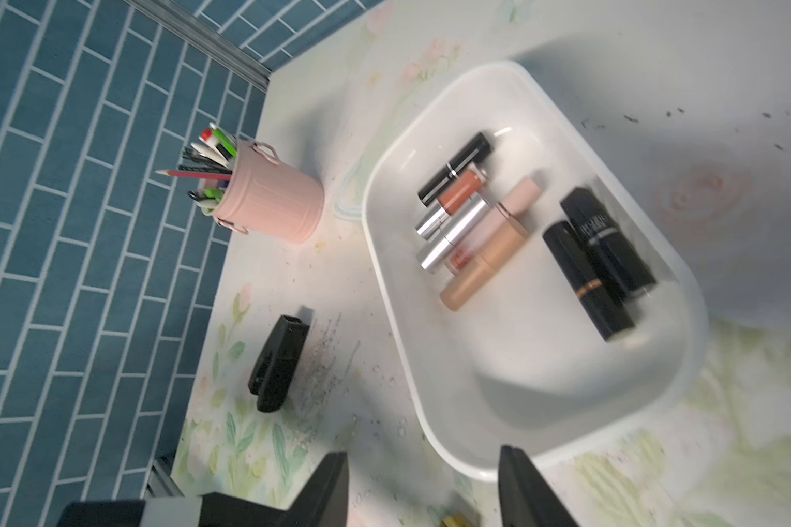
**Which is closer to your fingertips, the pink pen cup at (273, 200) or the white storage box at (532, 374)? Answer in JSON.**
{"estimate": "white storage box"}

